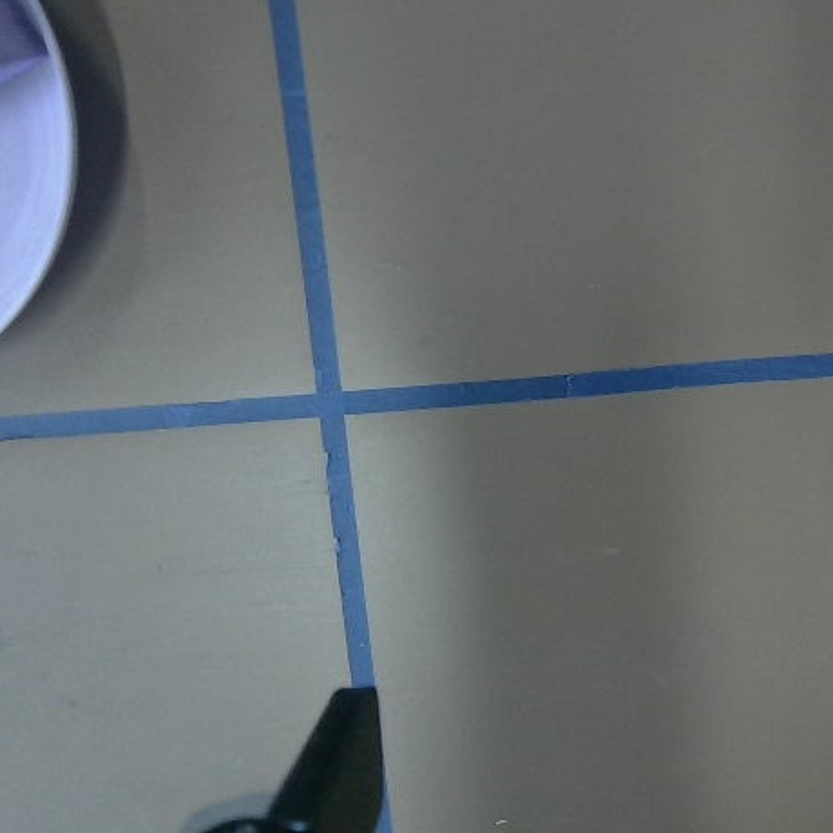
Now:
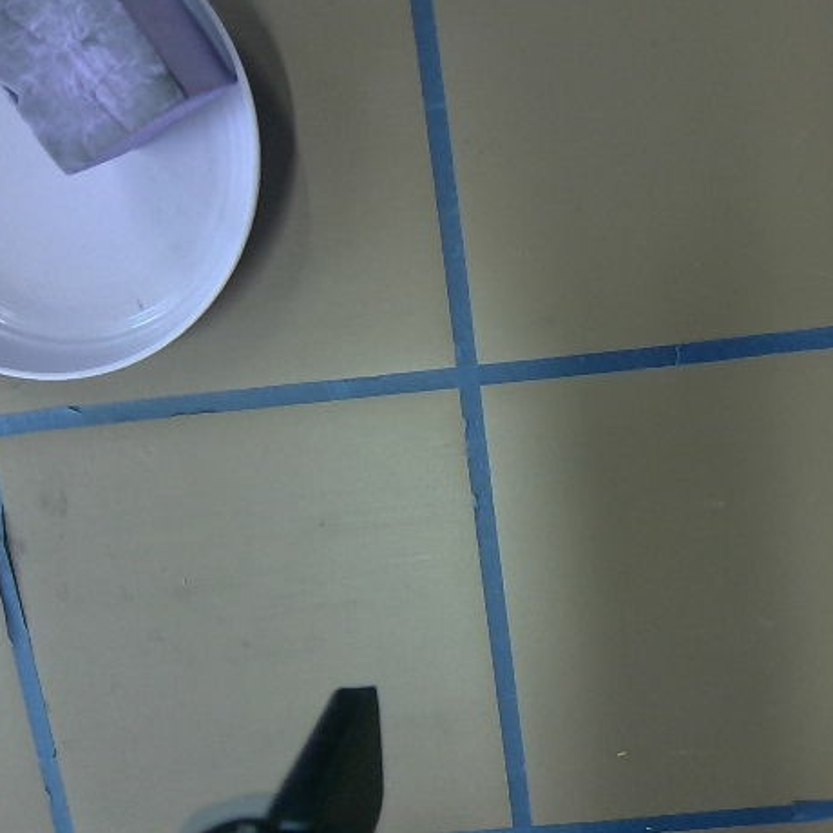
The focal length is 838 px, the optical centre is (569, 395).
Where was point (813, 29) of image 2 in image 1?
[728, 28]
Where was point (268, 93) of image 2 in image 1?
[91, 65]
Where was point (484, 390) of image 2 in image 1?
[349, 420]
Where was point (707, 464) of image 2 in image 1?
[599, 507]
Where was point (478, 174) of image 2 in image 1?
[344, 174]
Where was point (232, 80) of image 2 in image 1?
[43, 50]
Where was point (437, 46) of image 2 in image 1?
[296, 22]
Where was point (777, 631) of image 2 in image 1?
[673, 688]
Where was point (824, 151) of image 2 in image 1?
[736, 165]
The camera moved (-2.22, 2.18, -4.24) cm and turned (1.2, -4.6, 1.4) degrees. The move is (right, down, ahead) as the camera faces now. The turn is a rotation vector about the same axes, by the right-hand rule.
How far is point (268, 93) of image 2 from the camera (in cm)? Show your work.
Match in image 1: (91, 65)
Lens distortion: small
With the camera's turn undone = (91, 65) rotated by (-1.2, 4.6, -1.4) degrees = (172, 108)
Shift in x = 172 - 268 = -96 px
Pixels from centre = 172 - 569 = -397 px
Depth = (focal length * move right - pixels from centre * move ahead) / shift = (838 * (-2.22) - (-397) * (-4.24)) / (-96) = (-1860.36 - 1683.28) / (-96) = -3543.64 / (-96) = 36.9 cm
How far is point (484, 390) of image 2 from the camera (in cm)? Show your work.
Match in image 1: (349, 420)
Lens distortion: small
With the camera's turn undone = (349, 420) rotated by (-1.2, 4.6, -1.4) degrees = (420, 441)
Shift in x = 420 - 484 = -64 px
Pixels from centre = 420 - 569 = -149 px
Depth = (focal length * move right - pixels from centre * move ahead) / shift = (838 * (-2.22) - (-149) * (-4.24)) / (-64) = (-1860.36 - 631.76) / (-64) = -2492.12 / (-64) = 38.9 cm
